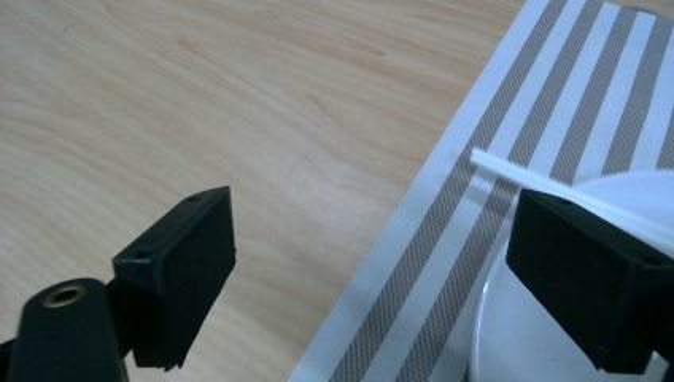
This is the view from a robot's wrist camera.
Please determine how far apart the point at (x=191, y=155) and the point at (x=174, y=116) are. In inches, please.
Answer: 1.4
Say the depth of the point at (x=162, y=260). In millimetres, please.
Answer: 64
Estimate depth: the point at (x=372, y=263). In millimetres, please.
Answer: 166
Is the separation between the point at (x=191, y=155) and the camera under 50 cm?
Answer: Yes.
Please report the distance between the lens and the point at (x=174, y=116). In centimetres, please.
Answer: 22.1
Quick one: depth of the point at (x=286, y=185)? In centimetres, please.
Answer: 19.1
